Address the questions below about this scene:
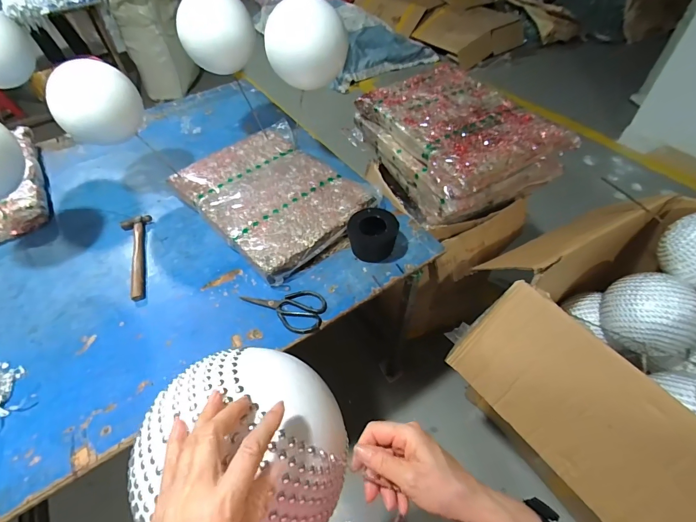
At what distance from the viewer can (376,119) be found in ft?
3.72

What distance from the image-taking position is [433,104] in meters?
1.10

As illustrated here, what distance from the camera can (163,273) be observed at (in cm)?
86.8

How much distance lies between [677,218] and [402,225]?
795 mm

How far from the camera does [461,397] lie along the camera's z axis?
136.5cm

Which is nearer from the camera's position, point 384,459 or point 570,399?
point 384,459

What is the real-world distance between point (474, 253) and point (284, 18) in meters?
0.78

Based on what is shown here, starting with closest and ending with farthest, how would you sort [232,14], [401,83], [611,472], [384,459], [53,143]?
[384,459] < [611,472] < [232,14] < [401,83] < [53,143]

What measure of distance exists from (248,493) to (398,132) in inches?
39.09

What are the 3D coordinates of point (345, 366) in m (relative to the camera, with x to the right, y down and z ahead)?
(-0.008, 0.428, 1.458)

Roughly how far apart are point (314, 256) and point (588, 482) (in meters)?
0.72

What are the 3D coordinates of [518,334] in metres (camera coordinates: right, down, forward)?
(0.372, 0.160, 0.782)

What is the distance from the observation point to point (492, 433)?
130.8 centimetres

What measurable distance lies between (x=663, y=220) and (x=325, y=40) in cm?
105.9

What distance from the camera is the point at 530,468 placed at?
48.61 inches

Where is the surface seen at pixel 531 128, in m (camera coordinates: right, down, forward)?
(0.514, -0.370, 1.006)

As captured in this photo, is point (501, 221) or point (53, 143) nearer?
point (501, 221)

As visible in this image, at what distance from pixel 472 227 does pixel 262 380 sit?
2.722ft

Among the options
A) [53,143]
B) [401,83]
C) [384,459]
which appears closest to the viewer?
[384,459]

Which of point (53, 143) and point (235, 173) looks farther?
point (53, 143)

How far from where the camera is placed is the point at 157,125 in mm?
1347

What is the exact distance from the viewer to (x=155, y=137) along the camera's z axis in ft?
4.22

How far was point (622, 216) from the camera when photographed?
998 mm
